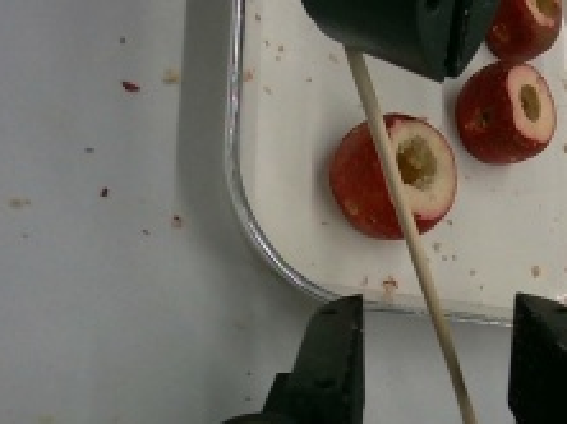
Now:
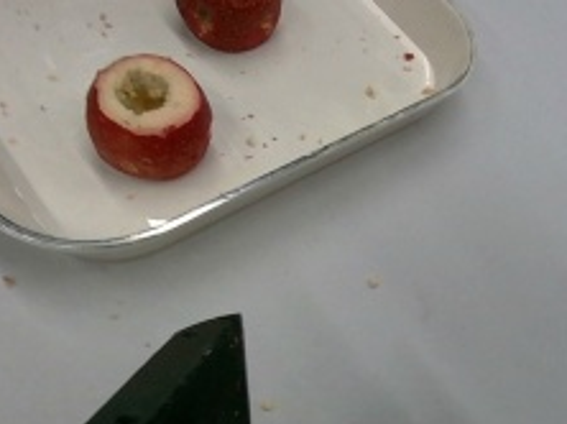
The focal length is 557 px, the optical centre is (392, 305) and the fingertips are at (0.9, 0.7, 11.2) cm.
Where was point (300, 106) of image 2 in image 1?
[487, 242]
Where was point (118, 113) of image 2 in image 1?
[392, 171]
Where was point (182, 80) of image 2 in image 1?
[449, 178]
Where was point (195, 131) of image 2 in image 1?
[425, 227]
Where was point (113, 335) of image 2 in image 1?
[230, 347]
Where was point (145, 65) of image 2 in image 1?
[432, 141]
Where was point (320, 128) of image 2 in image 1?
[488, 275]
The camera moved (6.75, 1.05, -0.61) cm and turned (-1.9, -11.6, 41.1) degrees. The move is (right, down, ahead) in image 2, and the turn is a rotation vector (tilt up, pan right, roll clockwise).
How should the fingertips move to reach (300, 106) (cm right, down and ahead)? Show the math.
In image 1: (487, 242)
Lens distortion: small
Without the rotation = (487, 242) rotated by (1.9, 11.6, -41.1) degrees = (523, 132)
Parallax in x = 523 - 300 = 223 px
Pixels from centre = 523 - 392 = 131 px
Depth = (focal length * move right - pixels from centre * move ahead) / parallax = (557 * 6.75 - 131 * (-0.61)) / 223 = (3759.75 - (-79.91)) / 223 = 3839.66 / 223 = 17.2 cm
Right of the camera = (x - centre x) * depth / focal length = (300 - 392) * 17.2 / 557 = -2.8 cm
Down from the camera = (y - centre y) * depth / focal length = (106 - 305) * 17.2 / 557 = -6.1 cm
From the fingertips = (right, down, depth) - fingertips = (-2.8, -6.1, 17.2) - (0.9, 0.7, 11.2) = (-3.7, -6.8, 6.0) cm
Between the fingers? no
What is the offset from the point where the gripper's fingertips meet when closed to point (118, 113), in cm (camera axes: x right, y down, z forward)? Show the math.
In image 1: (392, 171)
Lens distortion: small
Without the rotation = (392, 171) rotated by (1.9, 11.6, -41.1) degrees = (400, 147)
Parallax in x = 400 - 118 = 282 px
Pixels from centre = 400 - 392 = 8 px
Depth = (focal length * move right - pixels from centre * move ahead) / parallax = (557 * 6.75 - 8 * (-0.61)) / 282 = (3759.75 - (-4.88)) / 282 = 3764.63 / 282 = 13.3 cm
Right of the camera = (x - centre x) * depth / focal length = (118 - 392) * 13.3 / 557 = -6.5 cm
Down from the camera = (y - centre y) * depth / focal length = (113 - 305) * 13.3 / 557 = -4.6 cm
From the fingertips = (right, down, depth) - fingertips = (-6.5, -4.6, 13.3) - (0.9, 0.7, 11.2) = (-7.4, -5.3, 2.1) cm
Between the fingers? no
